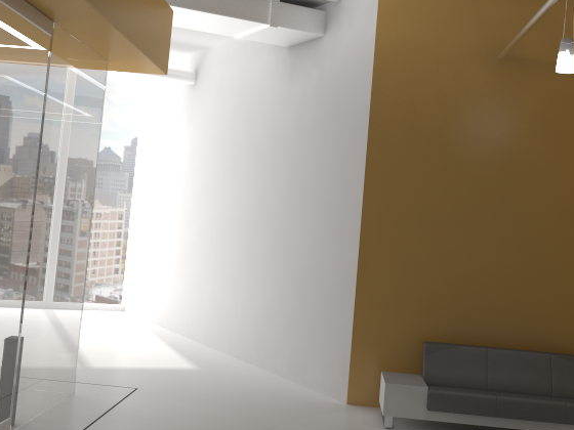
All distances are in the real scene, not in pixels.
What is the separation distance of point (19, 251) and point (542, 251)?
5.36m

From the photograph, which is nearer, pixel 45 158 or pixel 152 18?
pixel 45 158

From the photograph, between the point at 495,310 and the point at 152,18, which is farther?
the point at 495,310

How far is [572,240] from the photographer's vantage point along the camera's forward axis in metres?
9.55

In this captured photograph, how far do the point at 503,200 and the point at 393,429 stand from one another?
106 inches

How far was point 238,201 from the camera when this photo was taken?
1262cm

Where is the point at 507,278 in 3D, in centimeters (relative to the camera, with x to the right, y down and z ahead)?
(231, 67, 959)

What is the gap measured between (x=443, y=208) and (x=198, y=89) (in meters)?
6.00

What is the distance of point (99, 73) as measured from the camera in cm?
877

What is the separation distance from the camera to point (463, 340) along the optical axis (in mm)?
9597

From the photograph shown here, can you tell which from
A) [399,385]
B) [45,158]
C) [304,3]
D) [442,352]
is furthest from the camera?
[304,3]

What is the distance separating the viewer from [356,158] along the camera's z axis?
9.87 metres

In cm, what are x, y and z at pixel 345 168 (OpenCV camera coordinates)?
(65, -52, 1005)

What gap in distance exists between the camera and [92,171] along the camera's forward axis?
29.1 ft

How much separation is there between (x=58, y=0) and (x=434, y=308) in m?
5.13

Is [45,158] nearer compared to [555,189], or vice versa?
[45,158]

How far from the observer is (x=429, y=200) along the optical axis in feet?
31.6

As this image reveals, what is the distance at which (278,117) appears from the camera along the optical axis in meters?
11.7

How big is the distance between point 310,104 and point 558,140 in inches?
117

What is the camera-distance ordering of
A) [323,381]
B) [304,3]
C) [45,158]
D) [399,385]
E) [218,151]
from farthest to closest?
[218,151] → [304,3] → [323,381] → [399,385] → [45,158]

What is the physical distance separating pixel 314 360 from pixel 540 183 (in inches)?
125

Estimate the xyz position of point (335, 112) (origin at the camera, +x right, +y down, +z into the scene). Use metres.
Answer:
(0.56, -1.18, 10.36)

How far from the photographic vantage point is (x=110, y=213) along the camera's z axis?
1669 cm
